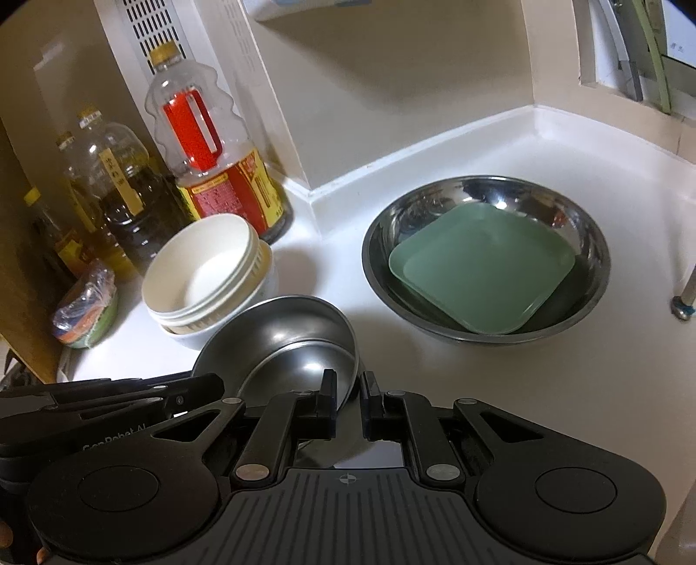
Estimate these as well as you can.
> Is the wide steel basin near <485, 260> more in the foreground than pixel <125, 226>? It may not be in the frame, in which case answer "not visible".
yes
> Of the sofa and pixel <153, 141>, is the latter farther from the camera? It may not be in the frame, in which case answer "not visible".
not visible
